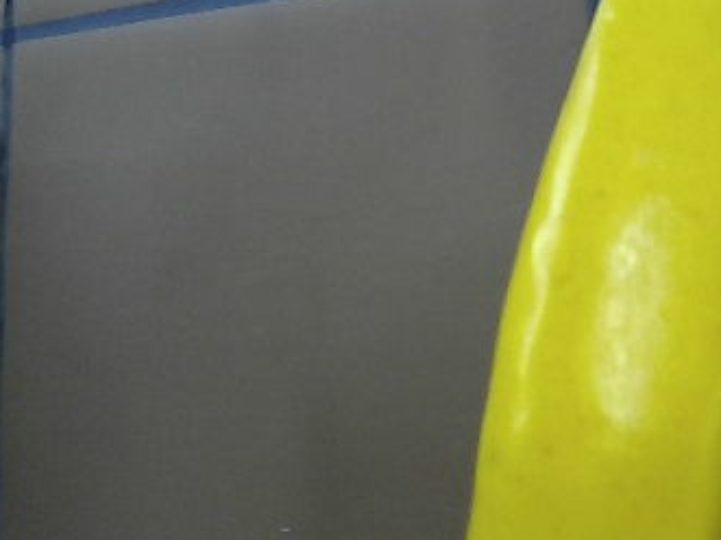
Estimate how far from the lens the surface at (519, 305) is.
Roughly 0.141 meters from the viewpoint.

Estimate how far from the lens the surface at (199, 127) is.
Roughly 0.538 meters from the viewpoint.

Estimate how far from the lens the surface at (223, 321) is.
Roughly 0.530 meters from the viewpoint.

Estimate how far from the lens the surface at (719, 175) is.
Roughly 0.132 meters from the viewpoint.

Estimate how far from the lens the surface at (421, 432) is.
Roughly 0.454 meters from the viewpoint.

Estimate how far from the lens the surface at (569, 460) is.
Roughly 0.129 meters from the viewpoint.

